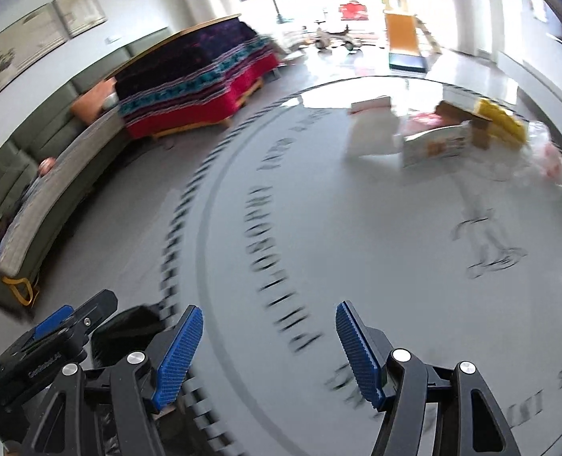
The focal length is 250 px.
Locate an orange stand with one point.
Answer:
(403, 29)

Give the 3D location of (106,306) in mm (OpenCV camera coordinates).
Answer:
(-129, 56, 141)

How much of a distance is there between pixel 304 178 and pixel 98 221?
145.6 cm

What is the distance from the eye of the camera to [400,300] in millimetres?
191

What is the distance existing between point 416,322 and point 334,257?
101 mm

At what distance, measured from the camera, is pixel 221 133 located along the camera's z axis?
139.3 centimetres

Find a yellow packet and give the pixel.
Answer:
[502, 122]

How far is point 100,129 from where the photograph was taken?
1228mm

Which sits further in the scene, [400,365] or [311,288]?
[311,288]

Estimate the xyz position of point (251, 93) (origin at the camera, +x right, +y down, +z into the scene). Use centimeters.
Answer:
(-20.8, -101.5, 163.6)

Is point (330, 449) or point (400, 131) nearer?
point (330, 449)

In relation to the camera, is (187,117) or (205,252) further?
(187,117)

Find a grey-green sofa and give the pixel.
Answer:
(49,201)

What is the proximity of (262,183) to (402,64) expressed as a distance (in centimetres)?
213.6

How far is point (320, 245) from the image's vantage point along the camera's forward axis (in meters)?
0.24

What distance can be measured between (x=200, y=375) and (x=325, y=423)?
4.71 inches

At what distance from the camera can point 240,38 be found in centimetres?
131.3

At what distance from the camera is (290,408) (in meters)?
0.16

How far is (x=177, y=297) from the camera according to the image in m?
0.25

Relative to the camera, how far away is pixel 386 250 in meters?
0.23
